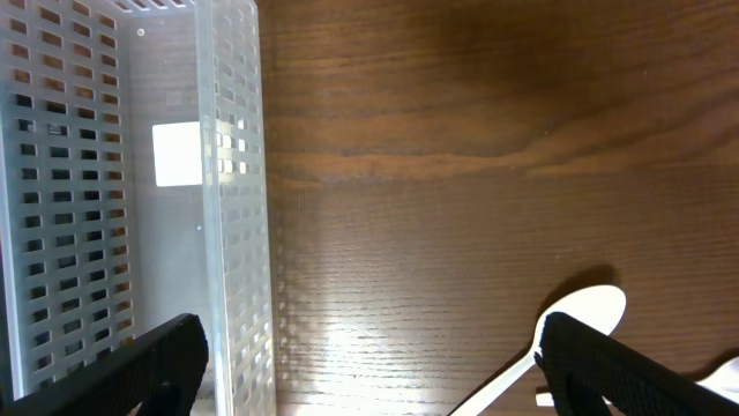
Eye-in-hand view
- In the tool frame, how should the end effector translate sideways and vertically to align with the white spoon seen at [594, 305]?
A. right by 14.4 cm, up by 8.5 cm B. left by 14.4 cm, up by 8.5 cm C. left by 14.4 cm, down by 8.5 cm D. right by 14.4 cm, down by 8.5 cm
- D.
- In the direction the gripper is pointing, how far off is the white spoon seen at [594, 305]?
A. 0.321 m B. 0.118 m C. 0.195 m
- B.
